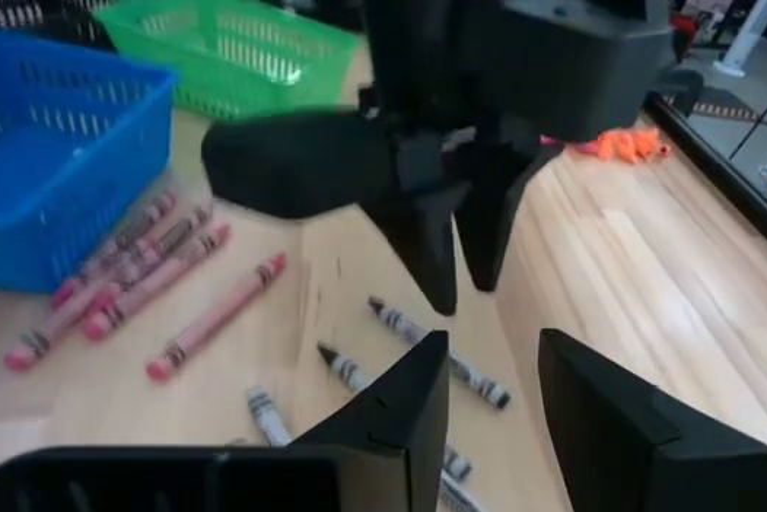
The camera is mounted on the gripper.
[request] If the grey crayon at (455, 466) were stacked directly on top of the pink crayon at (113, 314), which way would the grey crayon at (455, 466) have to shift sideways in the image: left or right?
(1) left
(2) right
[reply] 1
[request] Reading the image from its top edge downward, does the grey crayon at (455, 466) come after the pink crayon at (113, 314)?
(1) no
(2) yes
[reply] 2
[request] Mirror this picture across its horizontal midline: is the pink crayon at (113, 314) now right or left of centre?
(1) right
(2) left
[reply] 2
